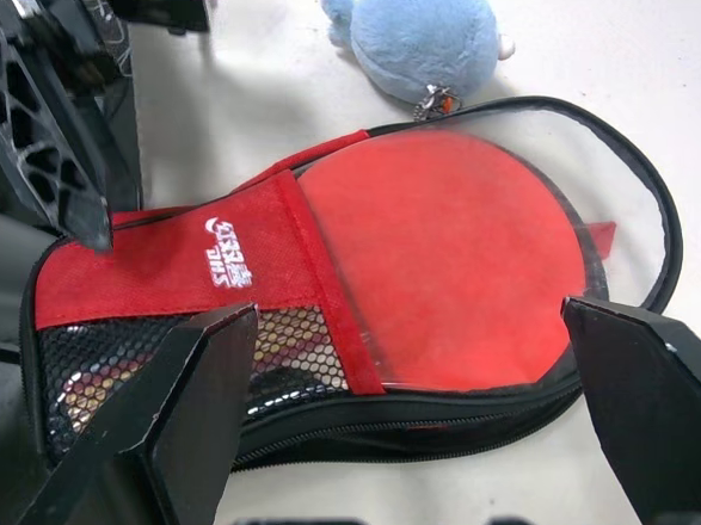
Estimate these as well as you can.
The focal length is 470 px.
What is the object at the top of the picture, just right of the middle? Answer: A fluffy blue plush toy
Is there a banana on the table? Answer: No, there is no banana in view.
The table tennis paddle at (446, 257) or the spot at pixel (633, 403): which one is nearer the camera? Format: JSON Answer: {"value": "spot at pixel (633, 403)"}
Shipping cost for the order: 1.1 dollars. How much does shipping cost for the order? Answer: Shipping costs 1.1 dollars.
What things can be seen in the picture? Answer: A paddle in a red and black case, a blue plush toy, and black gripper parts
